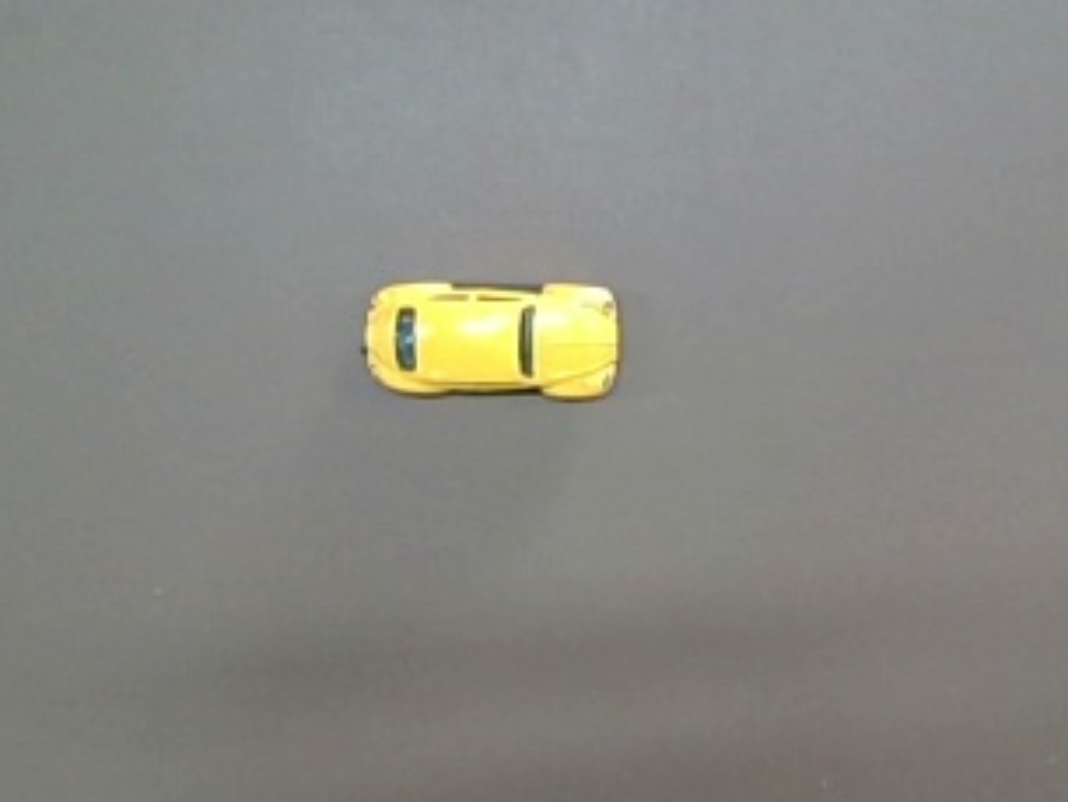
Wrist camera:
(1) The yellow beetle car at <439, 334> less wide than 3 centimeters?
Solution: No.
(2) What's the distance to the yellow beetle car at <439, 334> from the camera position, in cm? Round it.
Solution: 55 centimeters.
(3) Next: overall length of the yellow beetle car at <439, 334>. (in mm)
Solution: 104 millimeters.
